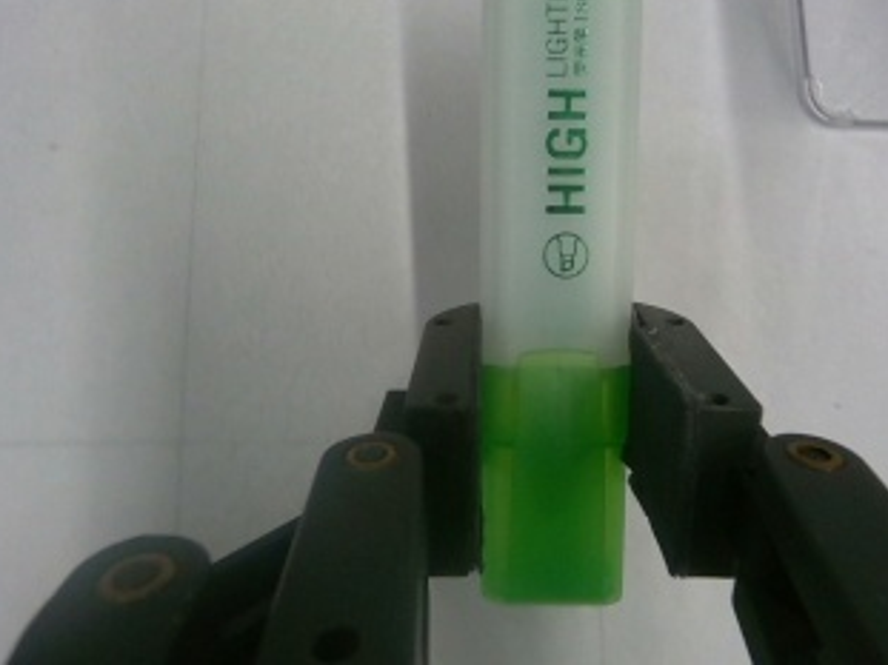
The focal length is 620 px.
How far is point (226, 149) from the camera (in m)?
0.146
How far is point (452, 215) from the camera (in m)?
0.149
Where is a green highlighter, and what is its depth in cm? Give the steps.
Pixel: (561, 24)
Edge pixels: (483, 292), (629, 292)
Apparent span = 629 - 483 = 146 px
Real span ≈ 1.9 cm
Depth = focal length × real span / apparent span = 620 × 1.9 / 146 = 8.1 cm
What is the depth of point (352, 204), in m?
0.147
